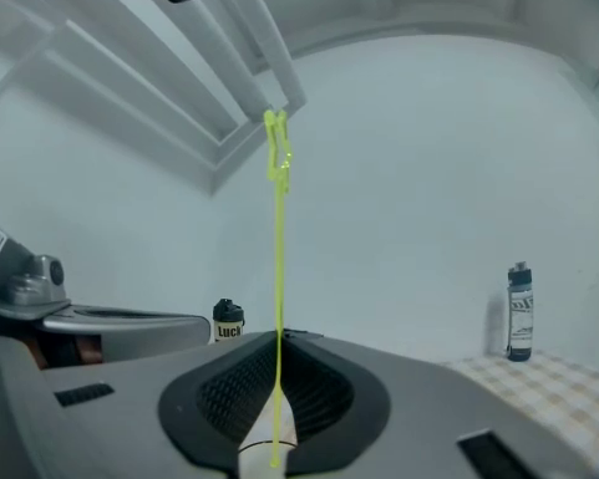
From this vantage point, how far off is the point at x=192, y=263? Answer in a sentence. The point at x=192, y=263 has a depth from the camera of 74.2 centimetres.
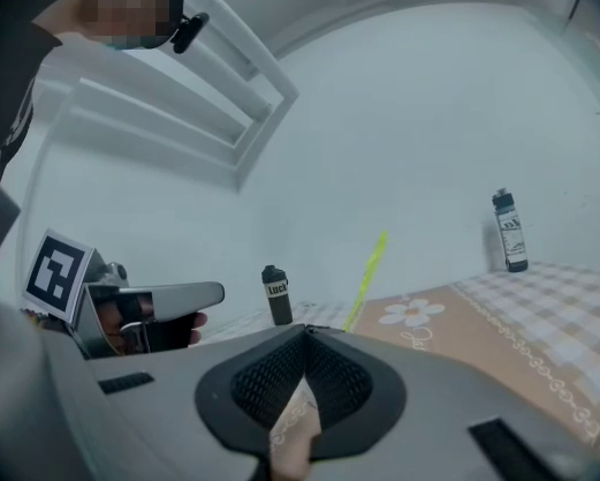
From this vantage point, how far off is the point at x=356, y=330? Answer in a sentence. The point at x=356, y=330 has a depth from the camera of 40.4 centimetres.
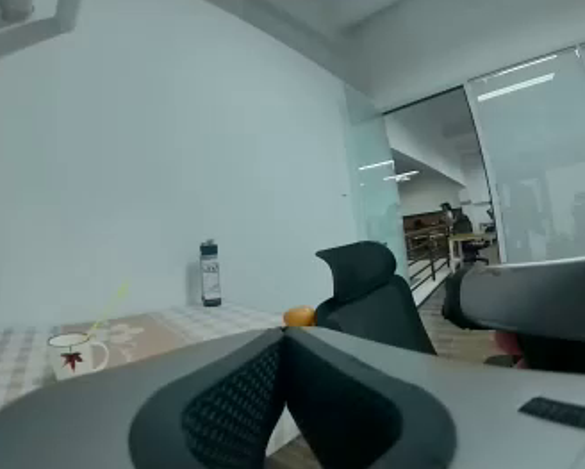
From this vantage point, how far off is the point at x=289, y=339? Answer in a sentence. The point at x=289, y=339 has a depth from the camera of 10.6 centimetres.
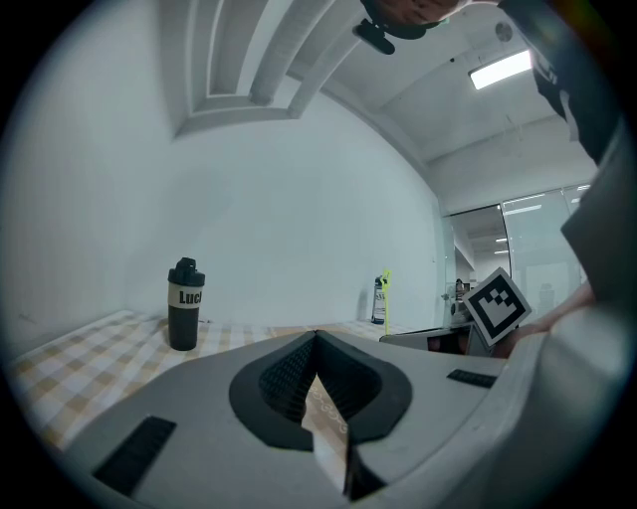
From this vantage point, how far off is the point at x=428, y=131? Answer in a sentence. The point at x=428, y=131 has a depth from the camera of 172.5 centimetres.
